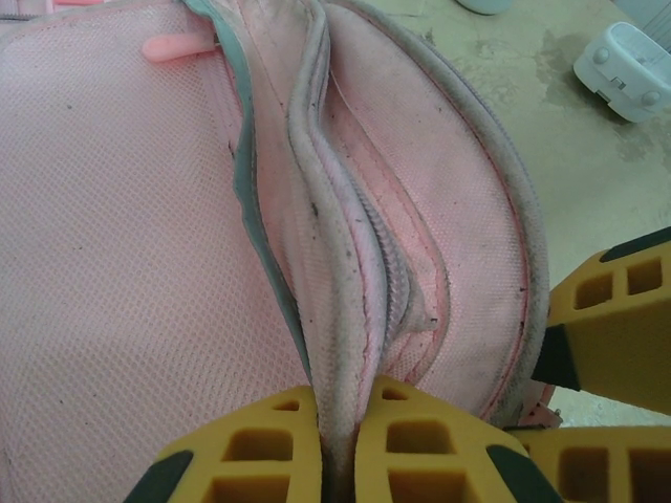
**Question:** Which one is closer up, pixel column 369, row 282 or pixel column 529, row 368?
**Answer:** pixel column 369, row 282

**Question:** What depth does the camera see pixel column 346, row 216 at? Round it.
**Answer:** 8 cm

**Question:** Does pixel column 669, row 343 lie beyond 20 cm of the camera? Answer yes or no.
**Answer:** no

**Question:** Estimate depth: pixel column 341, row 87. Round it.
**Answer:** 12 cm

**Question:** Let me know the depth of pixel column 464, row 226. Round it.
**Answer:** 11 cm

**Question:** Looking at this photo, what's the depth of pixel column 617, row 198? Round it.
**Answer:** 35 cm

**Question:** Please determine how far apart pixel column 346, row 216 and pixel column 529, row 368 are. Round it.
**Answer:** 6 cm

